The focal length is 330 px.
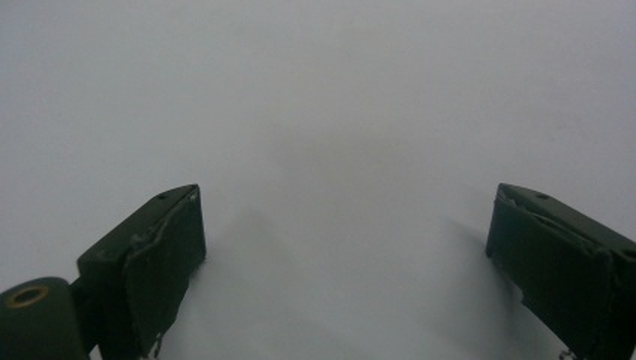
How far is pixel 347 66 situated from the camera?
0.524 feet

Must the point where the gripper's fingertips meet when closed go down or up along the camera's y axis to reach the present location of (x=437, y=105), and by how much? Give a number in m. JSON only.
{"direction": "up", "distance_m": 0.039}

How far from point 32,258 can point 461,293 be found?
134 mm

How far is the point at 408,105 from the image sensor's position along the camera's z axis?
0.141 m

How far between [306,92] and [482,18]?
12.0 centimetres

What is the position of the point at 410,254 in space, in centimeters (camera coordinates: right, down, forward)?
(2.9, 2.4, 10.4)

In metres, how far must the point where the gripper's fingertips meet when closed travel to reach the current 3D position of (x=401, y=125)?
0.044

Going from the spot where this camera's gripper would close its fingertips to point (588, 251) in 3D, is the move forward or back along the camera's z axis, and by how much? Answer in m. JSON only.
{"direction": "back", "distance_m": 0.053}

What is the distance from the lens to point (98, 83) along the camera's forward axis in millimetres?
154

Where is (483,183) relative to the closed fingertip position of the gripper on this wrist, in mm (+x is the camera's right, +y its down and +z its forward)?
(52, -5, 7)

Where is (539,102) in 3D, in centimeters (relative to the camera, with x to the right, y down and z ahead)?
(9.8, -3.4, 14.4)

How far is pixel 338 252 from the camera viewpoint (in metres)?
0.104

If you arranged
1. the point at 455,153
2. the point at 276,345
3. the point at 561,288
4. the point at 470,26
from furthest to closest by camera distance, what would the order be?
the point at 470,26, the point at 455,153, the point at 276,345, the point at 561,288

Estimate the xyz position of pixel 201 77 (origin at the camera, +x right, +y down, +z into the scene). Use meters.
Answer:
(-0.055, -0.049, 0.155)

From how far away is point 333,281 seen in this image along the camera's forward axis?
10.0 cm

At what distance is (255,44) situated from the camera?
0.565 ft

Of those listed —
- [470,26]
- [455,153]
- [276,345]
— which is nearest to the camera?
[276,345]

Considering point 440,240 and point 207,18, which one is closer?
point 440,240

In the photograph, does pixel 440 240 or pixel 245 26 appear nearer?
pixel 440 240

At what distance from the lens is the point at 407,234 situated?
0.107m

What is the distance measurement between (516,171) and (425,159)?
0.114 feet

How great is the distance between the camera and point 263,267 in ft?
0.335

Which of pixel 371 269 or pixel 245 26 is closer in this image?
pixel 371 269

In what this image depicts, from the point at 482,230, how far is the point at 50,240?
0.471 ft

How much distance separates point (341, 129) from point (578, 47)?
5.44 inches

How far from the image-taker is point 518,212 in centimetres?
7.6

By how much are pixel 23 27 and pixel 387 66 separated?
207mm
